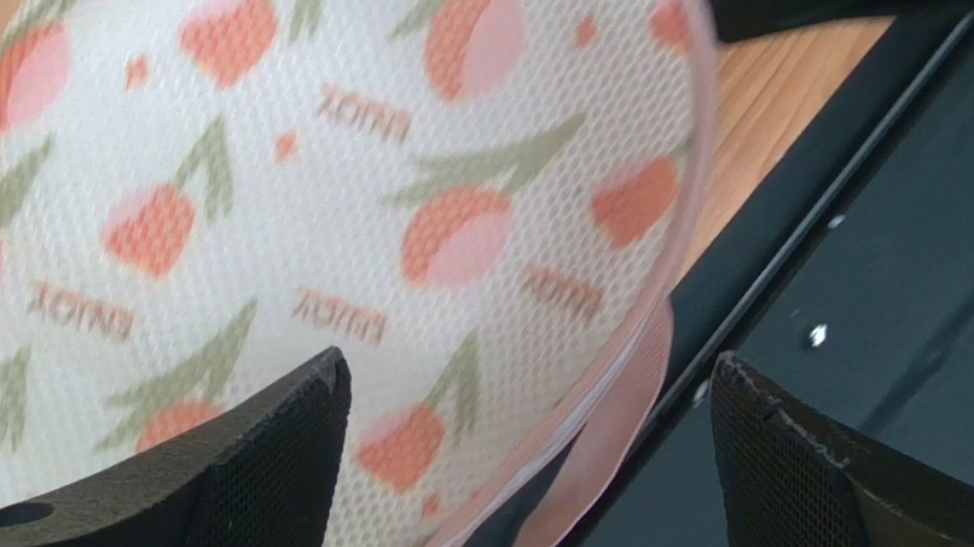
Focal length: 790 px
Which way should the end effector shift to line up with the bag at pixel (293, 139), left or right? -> Left
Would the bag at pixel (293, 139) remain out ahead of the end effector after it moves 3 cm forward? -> Yes
